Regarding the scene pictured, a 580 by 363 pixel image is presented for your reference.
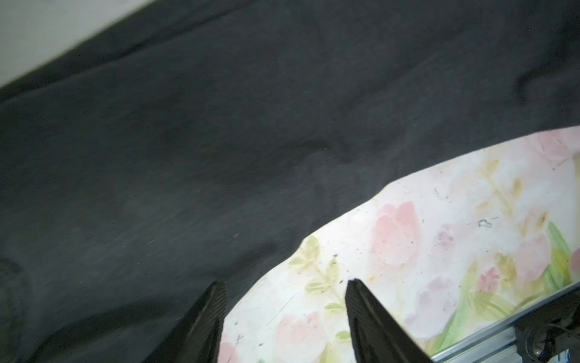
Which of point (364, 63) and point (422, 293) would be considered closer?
point (364, 63)

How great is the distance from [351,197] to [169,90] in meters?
0.16

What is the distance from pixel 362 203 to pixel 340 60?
0.11 metres

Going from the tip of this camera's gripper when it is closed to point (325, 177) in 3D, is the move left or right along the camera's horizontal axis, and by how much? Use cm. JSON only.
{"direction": "right", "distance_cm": 3.0}

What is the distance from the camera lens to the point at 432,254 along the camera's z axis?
0.21 meters

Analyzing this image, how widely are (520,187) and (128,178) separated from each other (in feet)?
1.22

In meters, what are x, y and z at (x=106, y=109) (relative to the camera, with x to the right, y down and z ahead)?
(-0.126, -0.044, 0.141)

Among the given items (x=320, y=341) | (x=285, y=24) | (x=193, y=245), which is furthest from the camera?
(x=320, y=341)

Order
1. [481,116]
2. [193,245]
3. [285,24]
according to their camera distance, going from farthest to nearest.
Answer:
[481,116] > [193,245] > [285,24]

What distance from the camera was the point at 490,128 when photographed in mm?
189

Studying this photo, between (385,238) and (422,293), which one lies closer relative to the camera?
(385,238)

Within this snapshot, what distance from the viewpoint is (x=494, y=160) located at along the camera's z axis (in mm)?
201

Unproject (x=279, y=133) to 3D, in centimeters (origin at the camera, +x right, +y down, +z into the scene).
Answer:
(-0.6, -3.2, 15.6)

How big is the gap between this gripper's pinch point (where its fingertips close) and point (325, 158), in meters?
0.10

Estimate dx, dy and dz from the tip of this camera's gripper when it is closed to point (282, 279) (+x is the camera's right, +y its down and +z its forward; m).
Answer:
(-0.005, 0.038, 0.094)

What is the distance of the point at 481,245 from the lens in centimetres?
22.1

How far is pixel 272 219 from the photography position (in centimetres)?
16.9

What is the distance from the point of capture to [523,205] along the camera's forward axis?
0.722ft

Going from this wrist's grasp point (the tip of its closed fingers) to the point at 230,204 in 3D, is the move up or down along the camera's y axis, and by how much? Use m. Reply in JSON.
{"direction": "up", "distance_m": 0.031}

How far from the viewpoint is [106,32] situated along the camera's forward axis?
0.13 m

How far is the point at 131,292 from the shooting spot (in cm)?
16.2

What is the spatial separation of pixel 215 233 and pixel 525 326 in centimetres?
38.4

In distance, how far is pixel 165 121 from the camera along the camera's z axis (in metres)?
0.15

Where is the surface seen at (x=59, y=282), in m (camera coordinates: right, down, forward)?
(-0.168, 0.073, 0.149)

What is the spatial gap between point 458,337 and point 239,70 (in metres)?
0.36

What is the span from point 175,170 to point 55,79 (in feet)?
0.30

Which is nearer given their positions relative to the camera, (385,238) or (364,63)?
(364,63)
